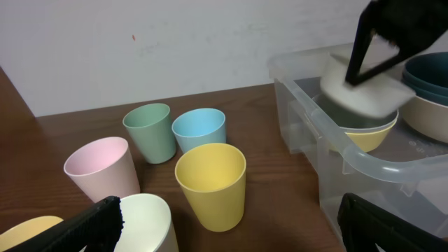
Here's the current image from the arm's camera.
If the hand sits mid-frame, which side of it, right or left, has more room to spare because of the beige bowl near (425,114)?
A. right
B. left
B
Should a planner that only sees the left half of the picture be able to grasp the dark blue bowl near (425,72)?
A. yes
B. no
B
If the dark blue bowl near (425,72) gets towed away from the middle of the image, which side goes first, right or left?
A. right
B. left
A
